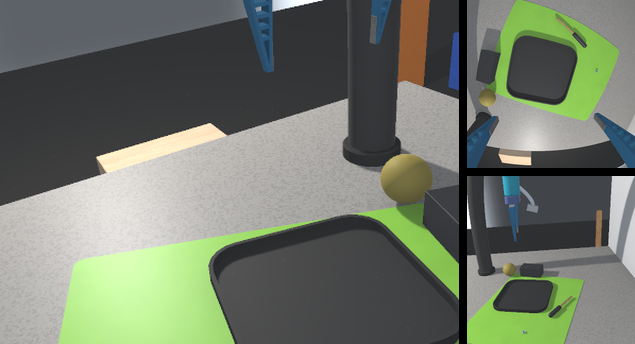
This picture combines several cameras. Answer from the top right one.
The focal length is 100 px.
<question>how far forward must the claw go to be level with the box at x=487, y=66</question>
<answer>Approx. 0.210 m.</answer>
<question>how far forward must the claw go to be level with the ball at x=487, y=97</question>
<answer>Approx. 0.203 m.</answer>
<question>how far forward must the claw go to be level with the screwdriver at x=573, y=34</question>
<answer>Approx. 0.248 m.</answer>
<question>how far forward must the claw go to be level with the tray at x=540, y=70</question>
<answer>Approx. 0.262 m.</answer>
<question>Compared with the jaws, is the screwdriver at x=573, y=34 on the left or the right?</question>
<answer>That's right.</answer>
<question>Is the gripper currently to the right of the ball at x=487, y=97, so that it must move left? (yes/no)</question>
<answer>Yes</answer>
